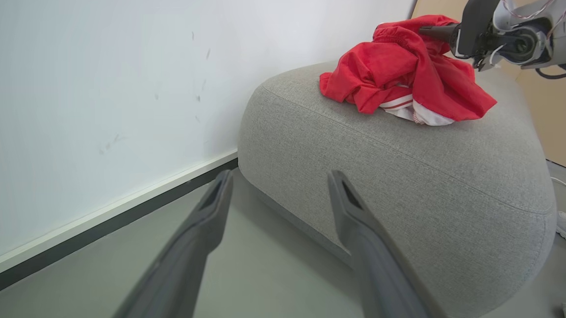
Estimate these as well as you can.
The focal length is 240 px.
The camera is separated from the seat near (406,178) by 34 cm.
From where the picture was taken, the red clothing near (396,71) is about 36 cm away.
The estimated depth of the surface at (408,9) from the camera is 130 cm.
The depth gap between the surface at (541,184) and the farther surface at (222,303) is 12 cm.
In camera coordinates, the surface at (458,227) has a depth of 31 cm.
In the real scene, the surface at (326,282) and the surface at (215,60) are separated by 55 cm, point to point.
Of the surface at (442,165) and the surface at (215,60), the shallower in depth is the surface at (442,165).
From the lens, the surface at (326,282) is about 50 cm away.
